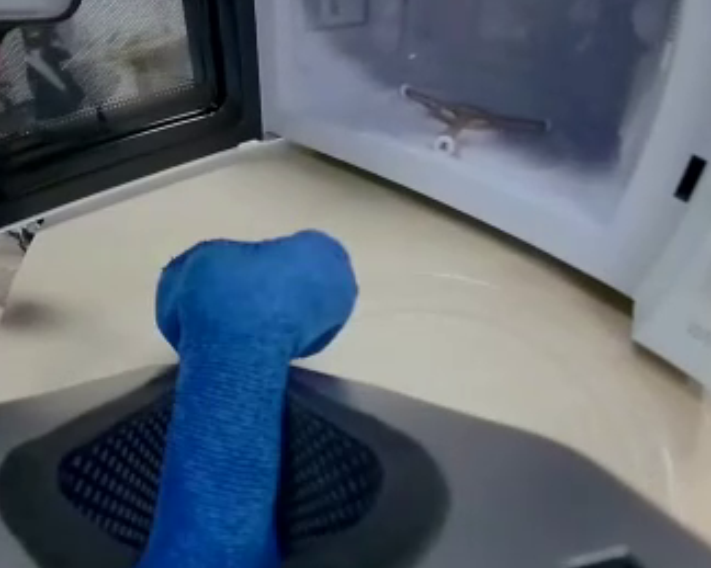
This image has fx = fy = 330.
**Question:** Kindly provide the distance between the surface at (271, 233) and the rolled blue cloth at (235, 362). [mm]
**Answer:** 158 mm.

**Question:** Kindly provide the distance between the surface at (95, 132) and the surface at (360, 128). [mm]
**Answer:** 233 mm.

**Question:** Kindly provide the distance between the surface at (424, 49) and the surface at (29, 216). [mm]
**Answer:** 518 mm.

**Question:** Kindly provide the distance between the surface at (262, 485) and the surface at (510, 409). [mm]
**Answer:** 133 mm.

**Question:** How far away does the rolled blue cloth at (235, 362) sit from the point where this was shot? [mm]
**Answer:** 90 mm.

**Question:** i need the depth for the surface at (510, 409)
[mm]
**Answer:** 173 mm.

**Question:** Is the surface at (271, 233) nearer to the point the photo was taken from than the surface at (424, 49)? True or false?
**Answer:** True.

